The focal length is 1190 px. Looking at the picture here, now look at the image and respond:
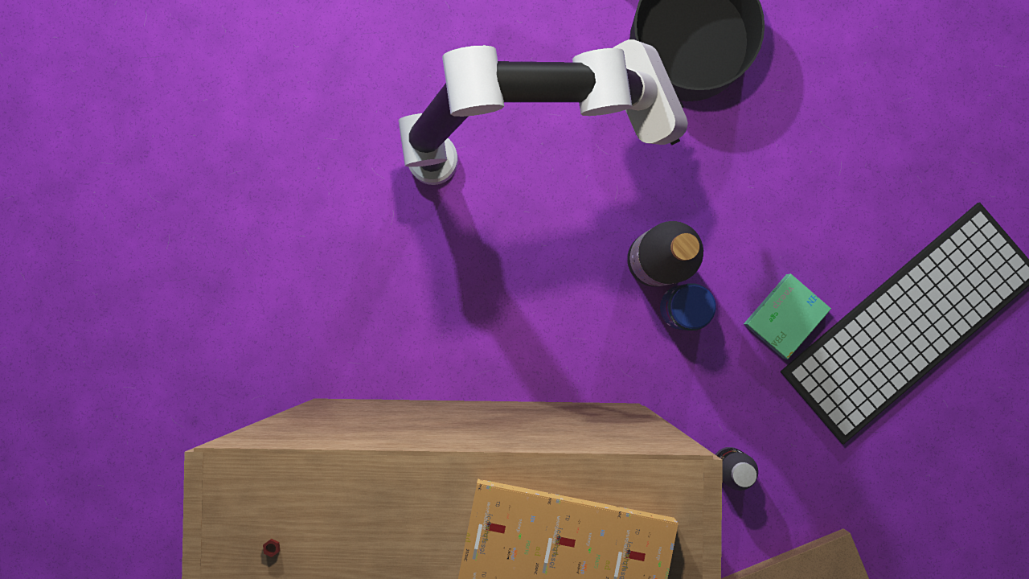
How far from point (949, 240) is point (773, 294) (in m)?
0.254

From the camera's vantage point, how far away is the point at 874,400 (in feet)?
5.306

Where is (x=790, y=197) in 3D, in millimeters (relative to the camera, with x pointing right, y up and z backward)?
(381, 127, -1640)

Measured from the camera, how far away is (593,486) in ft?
3.354

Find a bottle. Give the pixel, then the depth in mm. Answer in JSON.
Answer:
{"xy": [737, 469], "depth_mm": 1523}

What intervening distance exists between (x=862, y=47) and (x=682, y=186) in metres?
0.315

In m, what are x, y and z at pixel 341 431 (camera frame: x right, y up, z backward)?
(-0.172, -0.141, -1.184)

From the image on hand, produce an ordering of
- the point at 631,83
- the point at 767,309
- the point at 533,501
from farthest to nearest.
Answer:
the point at 767,309 > the point at 631,83 > the point at 533,501

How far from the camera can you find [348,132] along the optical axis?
1.643 metres

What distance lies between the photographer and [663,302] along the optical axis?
1597mm

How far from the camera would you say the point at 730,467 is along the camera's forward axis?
154.2 cm

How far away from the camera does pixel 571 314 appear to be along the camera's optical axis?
1637 millimetres

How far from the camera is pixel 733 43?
1641mm

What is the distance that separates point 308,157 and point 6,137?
0.417 meters

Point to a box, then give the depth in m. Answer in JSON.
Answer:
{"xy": [787, 316], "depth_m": 1.608}

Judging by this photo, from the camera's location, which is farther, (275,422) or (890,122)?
(890,122)

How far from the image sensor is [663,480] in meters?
1.022

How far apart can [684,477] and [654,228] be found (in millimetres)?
487
